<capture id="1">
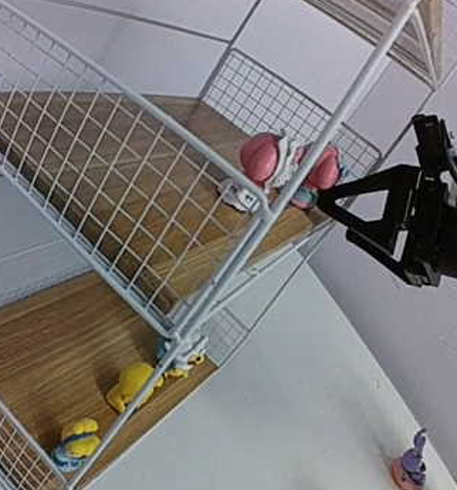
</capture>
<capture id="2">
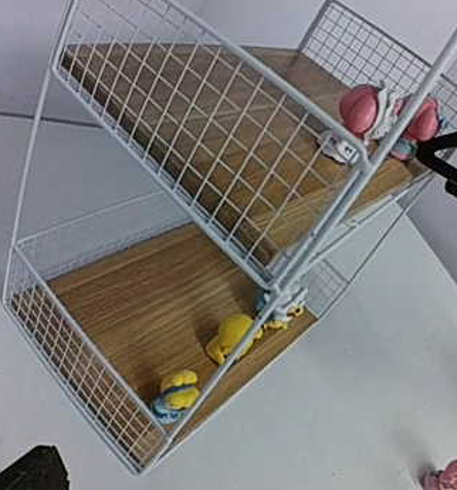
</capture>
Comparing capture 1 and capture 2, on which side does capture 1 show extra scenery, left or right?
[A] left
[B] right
B
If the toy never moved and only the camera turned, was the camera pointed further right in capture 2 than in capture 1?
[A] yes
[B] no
B
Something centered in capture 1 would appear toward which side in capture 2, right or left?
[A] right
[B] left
A
